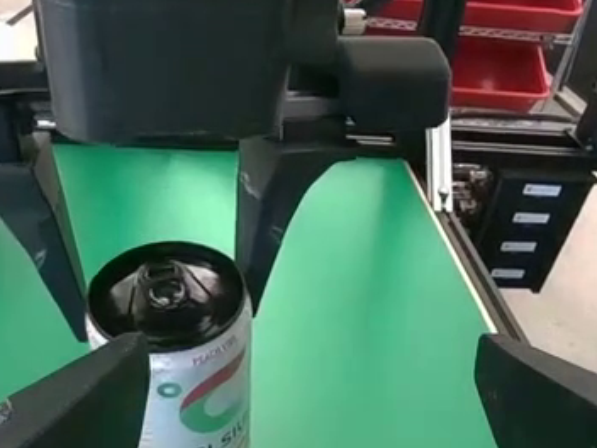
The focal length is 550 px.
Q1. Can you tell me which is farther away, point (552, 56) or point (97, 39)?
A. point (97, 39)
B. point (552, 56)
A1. B

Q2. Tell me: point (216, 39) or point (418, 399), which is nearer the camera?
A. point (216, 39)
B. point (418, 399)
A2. A

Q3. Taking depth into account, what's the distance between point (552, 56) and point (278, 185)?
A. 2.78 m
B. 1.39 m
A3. A

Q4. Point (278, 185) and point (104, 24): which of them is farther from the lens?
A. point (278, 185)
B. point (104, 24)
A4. A

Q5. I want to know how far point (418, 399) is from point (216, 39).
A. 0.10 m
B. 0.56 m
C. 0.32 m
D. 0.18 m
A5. C

